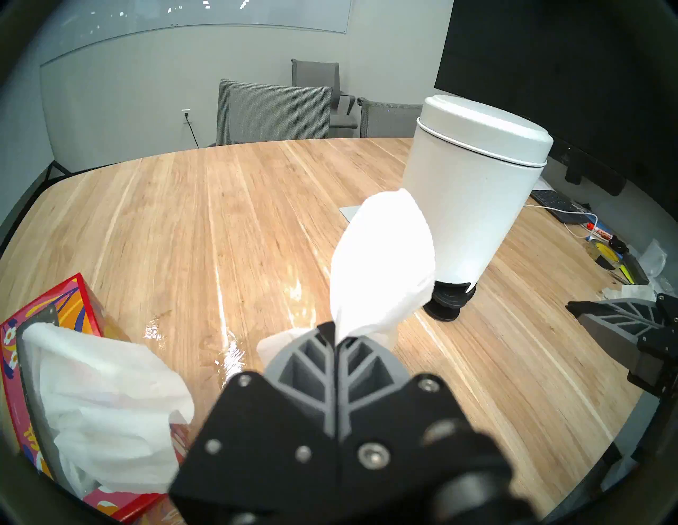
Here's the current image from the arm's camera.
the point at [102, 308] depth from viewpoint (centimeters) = 22.7
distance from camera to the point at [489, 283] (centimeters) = 45.4
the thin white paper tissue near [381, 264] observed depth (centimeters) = 12.2
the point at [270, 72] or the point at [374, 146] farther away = point at [270, 72]
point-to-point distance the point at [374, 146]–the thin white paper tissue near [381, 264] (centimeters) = 97.1
